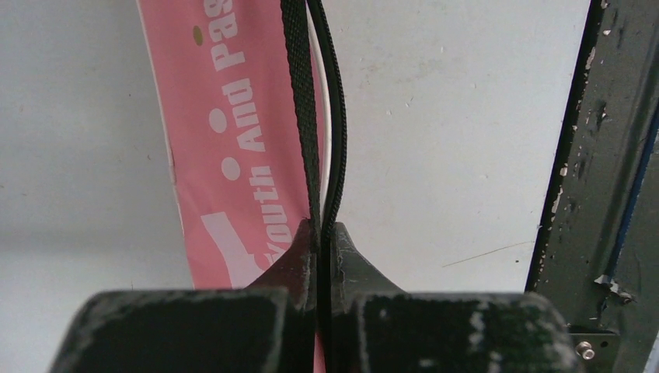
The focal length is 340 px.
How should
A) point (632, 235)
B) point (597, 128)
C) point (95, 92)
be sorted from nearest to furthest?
point (95, 92) → point (597, 128) → point (632, 235)

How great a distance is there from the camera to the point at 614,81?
0.753 ft

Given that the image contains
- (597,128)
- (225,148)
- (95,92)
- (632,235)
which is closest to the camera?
(225,148)

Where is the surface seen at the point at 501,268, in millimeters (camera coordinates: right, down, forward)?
(136, 65, 266)

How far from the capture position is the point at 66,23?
20.3 cm

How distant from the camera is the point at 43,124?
217 millimetres

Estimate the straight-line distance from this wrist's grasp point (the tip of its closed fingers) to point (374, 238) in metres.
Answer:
0.11

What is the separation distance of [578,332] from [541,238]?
9.9 centimetres

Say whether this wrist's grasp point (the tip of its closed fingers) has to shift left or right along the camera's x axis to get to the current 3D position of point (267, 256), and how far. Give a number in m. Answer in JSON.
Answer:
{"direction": "left", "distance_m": 0.034}

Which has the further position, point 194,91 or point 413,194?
point 413,194

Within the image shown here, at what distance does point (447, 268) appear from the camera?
0.862 ft

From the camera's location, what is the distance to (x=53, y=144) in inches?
8.68

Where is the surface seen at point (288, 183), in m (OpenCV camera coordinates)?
(-0.021, -0.002, 0.162)

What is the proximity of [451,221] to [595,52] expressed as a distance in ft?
0.49

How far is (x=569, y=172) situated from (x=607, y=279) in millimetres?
102

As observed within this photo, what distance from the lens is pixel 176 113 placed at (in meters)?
0.21

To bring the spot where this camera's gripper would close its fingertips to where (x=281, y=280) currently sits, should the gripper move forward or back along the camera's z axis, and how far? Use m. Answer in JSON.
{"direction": "back", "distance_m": 0.068}

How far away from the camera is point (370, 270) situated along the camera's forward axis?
9.0 centimetres

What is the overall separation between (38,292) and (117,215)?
0.295 feet

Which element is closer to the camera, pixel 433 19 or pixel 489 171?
pixel 433 19

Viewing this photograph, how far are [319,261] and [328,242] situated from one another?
17mm

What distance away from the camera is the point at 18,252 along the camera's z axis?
0.24m

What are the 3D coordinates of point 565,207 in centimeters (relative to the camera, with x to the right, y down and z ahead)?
(17.8, 1.5, 25.3)

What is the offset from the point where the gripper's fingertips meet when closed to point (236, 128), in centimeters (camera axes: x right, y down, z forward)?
(-4.7, -4.8, 2.5)

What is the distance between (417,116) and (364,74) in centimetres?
4.7

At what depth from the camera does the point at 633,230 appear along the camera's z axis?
258 millimetres

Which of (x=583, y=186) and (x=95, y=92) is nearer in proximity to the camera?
(x=95, y=92)
